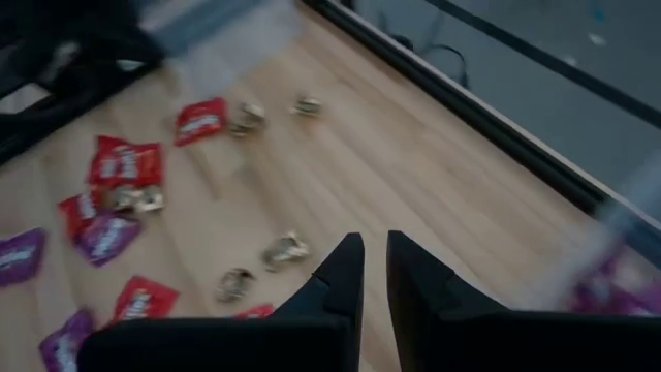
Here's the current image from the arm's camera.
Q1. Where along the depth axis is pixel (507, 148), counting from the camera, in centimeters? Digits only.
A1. 39.4

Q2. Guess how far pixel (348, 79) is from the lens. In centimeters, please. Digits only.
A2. 50.4

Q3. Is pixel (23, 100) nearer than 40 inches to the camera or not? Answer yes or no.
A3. Yes.

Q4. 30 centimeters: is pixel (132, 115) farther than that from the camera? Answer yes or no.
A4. Yes.

